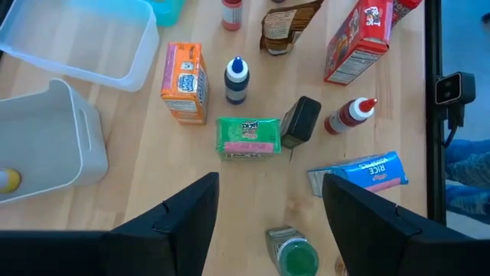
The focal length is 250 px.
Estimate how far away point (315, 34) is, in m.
0.442
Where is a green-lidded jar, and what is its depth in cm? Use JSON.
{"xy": [292, 251], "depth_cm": 27.0}
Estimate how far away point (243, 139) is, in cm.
27.1
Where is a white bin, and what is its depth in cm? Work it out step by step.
Location: (51, 137)
Edges: (36, 94), (55, 187)
Size in the image = sqrt((55 - 36)^2 + (187 - 94)^2) = 95 px
True size: about 13.5 cm
Distance from the camera = focal length * true size / size in the image = 250 * 13.5 / 95 = 35.5 cm
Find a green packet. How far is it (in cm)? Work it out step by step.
Location: (247, 135)
Edges: (217, 138), (279, 138)
Size in the image = 279 - 217 = 62 px
True size: about 7.0 cm
Distance from the camera = focal length * true size / size in the image = 250 * 7.0 / 62 = 28.2 cm
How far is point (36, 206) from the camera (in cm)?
35.8
